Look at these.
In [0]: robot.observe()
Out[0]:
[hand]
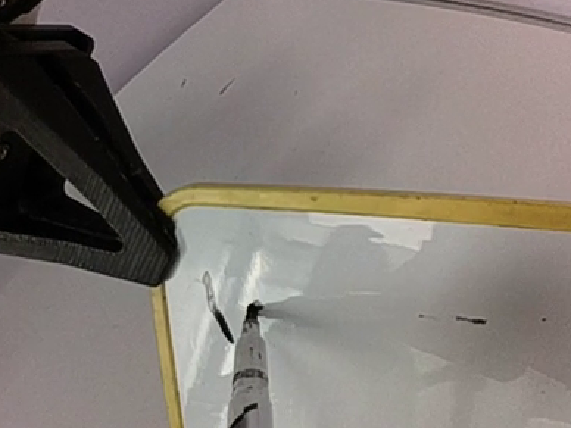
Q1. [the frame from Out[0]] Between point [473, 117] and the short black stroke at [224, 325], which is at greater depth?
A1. point [473, 117]

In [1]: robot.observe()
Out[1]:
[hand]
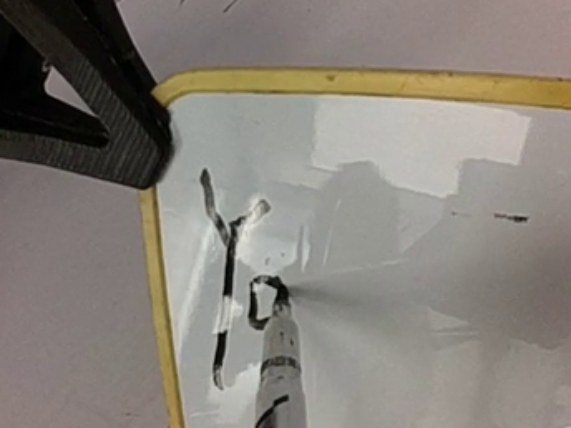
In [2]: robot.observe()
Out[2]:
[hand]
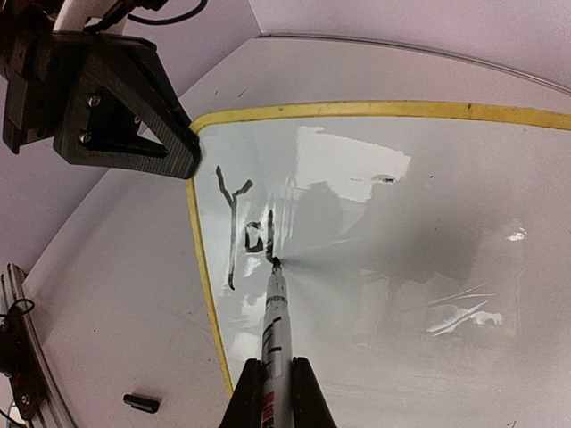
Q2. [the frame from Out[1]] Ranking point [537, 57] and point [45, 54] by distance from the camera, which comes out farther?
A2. point [537, 57]

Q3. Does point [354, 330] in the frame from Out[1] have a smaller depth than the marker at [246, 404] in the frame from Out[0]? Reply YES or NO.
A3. NO

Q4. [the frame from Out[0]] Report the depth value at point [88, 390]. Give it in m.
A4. approximately 0.326m

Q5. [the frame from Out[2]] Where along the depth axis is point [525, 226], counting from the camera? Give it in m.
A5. approximately 0.090m

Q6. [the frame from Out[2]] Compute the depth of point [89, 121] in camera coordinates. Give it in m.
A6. approximately 0.134m

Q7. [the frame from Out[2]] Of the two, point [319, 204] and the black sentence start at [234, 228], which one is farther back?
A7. the black sentence start at [234, 228]

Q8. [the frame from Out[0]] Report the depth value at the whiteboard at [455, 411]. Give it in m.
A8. approximately 0.122m

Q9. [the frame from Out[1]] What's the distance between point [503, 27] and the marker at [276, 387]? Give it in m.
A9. approximately 0.358m

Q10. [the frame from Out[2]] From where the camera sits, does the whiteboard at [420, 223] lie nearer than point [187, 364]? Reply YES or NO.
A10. YES

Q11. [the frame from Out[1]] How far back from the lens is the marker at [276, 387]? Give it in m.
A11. approximately 0.112m

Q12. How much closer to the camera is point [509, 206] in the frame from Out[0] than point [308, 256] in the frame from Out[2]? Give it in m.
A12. 0.029m

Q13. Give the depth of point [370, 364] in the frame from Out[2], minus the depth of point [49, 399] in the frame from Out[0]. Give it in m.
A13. -0.191m

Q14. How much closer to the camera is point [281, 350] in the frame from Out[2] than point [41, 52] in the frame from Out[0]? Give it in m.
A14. 0.049m

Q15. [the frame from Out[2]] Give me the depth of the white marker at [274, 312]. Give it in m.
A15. approximately 0.112m

